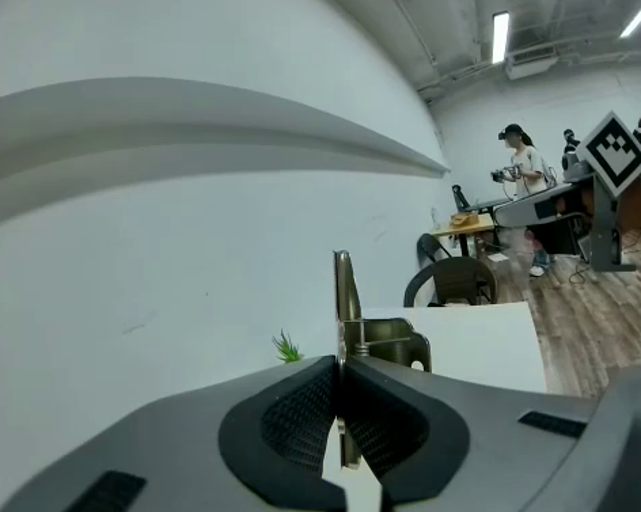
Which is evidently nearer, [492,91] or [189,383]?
[189,383]

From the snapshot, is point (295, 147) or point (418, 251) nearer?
point (295, 147)

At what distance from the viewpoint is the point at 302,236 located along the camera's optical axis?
2.310ft

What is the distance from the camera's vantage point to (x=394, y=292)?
45.92 inches

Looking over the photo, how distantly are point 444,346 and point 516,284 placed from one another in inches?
90.24

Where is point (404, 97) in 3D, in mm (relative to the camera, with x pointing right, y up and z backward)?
(861, 1701, -1759)

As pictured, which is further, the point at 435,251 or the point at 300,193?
the point at 435,251

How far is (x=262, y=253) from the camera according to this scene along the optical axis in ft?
1.918

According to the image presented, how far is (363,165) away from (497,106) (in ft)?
14.421

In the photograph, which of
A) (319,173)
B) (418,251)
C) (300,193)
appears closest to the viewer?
(300,193)

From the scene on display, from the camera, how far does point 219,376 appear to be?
438 mm

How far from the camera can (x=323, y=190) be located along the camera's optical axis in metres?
0.823

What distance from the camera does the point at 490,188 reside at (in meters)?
3.312

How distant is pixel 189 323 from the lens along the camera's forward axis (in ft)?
1.369

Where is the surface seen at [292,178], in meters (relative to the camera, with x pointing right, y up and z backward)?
(-0.101, 0.276, -0.707)

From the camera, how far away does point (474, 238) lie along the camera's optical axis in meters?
2.774

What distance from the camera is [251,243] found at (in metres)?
0.564

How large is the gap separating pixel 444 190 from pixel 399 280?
2937 mm

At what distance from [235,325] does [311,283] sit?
0.294 m

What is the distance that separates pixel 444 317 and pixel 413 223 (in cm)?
122.5

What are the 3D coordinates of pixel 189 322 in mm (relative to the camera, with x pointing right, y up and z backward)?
(-300, -150, -418)

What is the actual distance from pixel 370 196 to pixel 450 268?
2.329ft

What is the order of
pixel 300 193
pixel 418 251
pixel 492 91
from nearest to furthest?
pixel 300 193 → pixel 418 251 → pixel 492 91
